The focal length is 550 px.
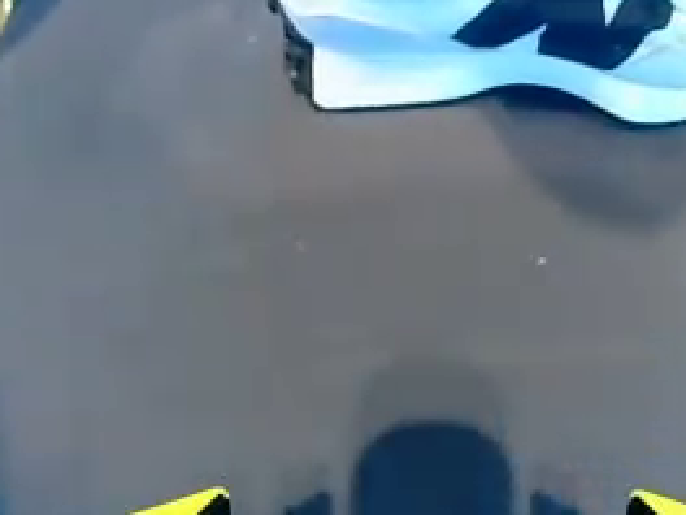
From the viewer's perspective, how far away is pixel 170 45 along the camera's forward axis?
1.000 feet

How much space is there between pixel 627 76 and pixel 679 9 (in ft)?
0.147

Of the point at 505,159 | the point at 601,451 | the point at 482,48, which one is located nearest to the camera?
the point at 601,451

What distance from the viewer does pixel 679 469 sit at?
0.194m

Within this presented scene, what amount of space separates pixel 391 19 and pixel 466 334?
0.137 meters

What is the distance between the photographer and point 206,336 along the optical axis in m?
0.248

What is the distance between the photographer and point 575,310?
222 mm

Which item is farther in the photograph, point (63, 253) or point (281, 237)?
point (63, 253)

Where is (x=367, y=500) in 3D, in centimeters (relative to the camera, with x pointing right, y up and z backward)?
(0.8, -10.2, -21.5)

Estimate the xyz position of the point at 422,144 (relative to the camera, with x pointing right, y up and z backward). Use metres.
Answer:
(0.037, 0.055, -0.257)

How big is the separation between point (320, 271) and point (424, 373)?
6.5 cm

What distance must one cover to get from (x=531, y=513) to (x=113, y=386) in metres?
0.204

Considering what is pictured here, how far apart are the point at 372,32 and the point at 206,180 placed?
111mm

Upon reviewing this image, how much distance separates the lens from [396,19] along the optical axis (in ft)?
0.688

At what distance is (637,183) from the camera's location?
0.234 metres

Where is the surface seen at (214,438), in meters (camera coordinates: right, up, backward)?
(-0.060, -0.080, -0.234)

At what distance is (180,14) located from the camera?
1.023 feet

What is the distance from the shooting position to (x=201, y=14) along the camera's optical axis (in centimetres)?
30.8

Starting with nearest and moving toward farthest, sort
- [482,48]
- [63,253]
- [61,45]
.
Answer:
[482,48]
[63,253]
[61,45]

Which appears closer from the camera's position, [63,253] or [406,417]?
[406,417]

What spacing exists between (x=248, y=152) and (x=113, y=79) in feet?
0.382

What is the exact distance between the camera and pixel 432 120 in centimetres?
26.0

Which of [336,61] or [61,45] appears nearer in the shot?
[336,61]
